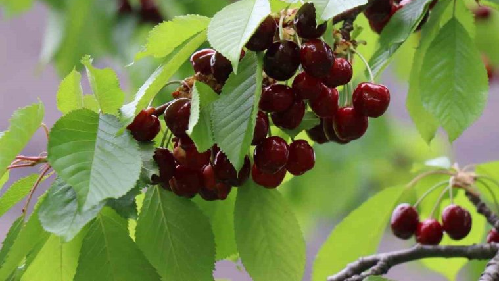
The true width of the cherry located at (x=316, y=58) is 2 centimeters.
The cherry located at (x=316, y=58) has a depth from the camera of 61 centimeters.
